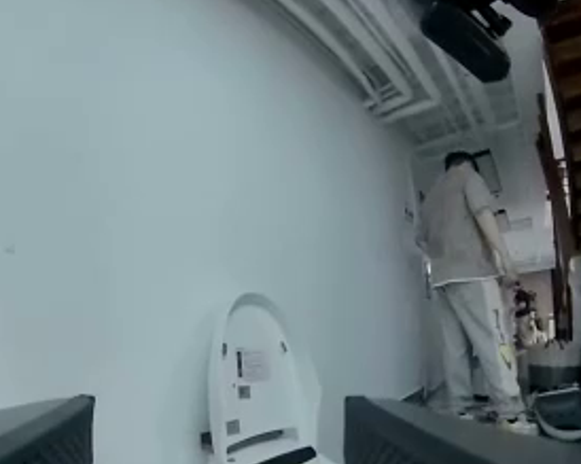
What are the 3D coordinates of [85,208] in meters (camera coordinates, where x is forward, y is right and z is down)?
(0.700, -0.511, -0.065)

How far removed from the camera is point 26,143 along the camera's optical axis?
0.60 m

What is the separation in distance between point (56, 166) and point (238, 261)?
64.5cm

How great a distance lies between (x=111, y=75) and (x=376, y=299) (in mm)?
1725

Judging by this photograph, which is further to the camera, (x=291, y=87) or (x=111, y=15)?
(x=291, y=87)

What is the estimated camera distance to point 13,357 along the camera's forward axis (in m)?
0.49

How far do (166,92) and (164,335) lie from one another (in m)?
0.79

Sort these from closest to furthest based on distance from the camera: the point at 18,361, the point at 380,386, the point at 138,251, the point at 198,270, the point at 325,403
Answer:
the point at 18,361 → the point at 138,251 → the point at 198,270 → the point at 325,403 → the point at 380,386

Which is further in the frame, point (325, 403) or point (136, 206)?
point (325, 403)

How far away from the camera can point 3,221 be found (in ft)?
1.75

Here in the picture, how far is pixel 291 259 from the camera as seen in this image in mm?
1316

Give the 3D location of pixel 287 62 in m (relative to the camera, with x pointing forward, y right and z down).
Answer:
(1.668, 0.008, -0.930)

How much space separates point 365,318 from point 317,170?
83.4 centimetres

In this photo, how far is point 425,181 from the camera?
10.841ft

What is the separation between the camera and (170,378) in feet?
2.58

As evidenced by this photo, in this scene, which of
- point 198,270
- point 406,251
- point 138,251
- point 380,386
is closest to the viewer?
point 138,251

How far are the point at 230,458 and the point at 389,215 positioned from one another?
1.91m

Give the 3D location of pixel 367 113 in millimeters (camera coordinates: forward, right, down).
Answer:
(2436, 612, -909)

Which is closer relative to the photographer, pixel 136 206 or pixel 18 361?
pixel 18 361

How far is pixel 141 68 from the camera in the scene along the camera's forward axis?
0.92m

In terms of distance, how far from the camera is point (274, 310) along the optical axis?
3.522ft

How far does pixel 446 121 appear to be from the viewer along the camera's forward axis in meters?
2.87

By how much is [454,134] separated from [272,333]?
9.243 feet
